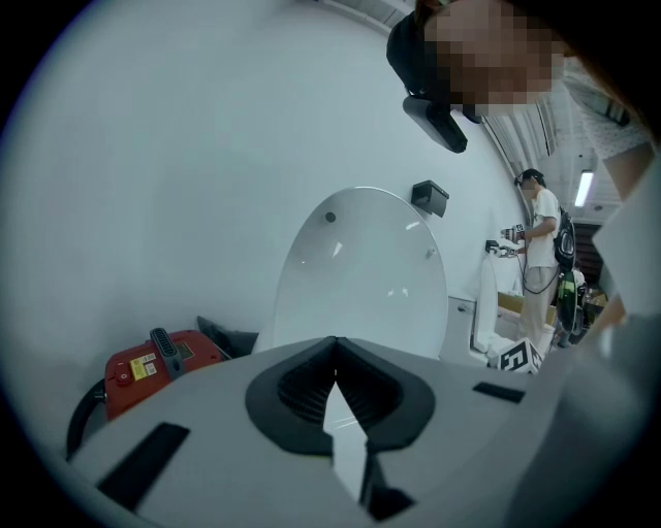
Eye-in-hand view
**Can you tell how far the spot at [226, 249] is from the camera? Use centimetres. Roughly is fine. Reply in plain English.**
Depth: 45cm.

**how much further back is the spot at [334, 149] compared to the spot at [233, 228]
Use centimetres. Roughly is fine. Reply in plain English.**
My estimate is 8cm.

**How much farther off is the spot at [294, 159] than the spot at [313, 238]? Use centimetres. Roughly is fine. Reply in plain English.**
The gap is 29cm.

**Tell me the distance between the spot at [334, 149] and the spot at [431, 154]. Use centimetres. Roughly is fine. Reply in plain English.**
Close to 63cm.

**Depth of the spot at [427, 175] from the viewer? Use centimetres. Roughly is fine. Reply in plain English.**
72cm.

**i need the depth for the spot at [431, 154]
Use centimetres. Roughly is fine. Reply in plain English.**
The depth is 72cm.

